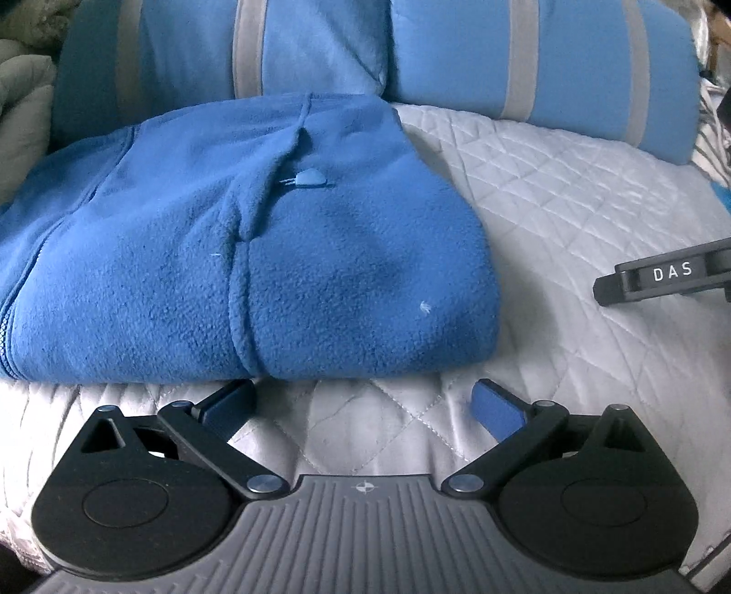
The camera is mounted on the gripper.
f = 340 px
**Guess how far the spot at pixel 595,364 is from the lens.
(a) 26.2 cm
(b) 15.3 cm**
b

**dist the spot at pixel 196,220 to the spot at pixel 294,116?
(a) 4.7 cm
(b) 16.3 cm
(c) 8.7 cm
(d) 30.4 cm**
b

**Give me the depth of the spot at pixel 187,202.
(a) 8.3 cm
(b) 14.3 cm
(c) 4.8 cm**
b

